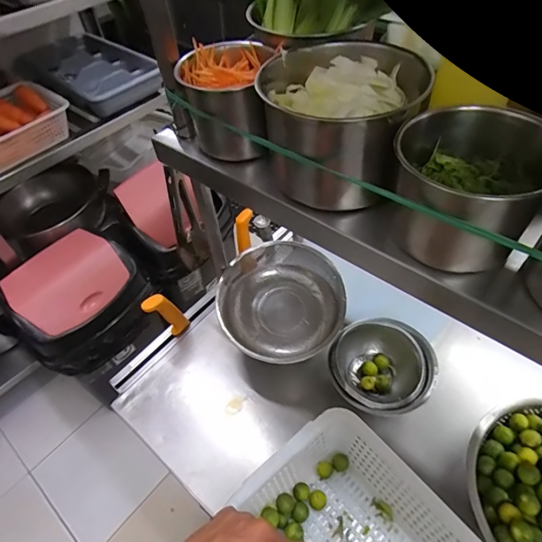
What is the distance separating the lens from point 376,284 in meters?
0.783

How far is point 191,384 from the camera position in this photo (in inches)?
28.20

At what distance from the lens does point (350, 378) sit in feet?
2.221

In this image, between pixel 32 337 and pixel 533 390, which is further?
pixel 32 337

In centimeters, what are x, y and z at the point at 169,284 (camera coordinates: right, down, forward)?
(-37.2, 5.0, 141.6)

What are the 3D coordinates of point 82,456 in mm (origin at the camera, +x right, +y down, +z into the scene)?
(-714, 702, 1467)

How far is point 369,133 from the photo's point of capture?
0.332 metres

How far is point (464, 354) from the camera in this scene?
2.368ft

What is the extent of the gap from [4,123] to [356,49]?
1.191m

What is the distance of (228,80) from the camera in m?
0.399

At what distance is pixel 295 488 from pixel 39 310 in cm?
95.4

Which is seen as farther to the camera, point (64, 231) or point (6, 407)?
point (6, 407)

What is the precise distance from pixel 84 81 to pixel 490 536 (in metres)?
1.553

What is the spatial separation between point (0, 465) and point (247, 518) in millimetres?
1523

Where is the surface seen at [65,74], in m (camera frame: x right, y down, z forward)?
(-0.715, -0.685, 1.347)

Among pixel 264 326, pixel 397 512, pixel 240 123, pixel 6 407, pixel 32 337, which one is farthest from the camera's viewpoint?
pixel 6 407

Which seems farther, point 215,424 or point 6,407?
point 6,407

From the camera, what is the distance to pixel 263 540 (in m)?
0.346

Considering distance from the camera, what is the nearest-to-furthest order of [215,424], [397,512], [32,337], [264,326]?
[397,512] → [215,424] → [264,326] → [32,337]

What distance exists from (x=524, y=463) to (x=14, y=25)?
53.63 inches

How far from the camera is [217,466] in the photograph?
62.8 cm

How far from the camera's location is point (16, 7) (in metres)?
0.897

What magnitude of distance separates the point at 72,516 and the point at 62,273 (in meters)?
0.850
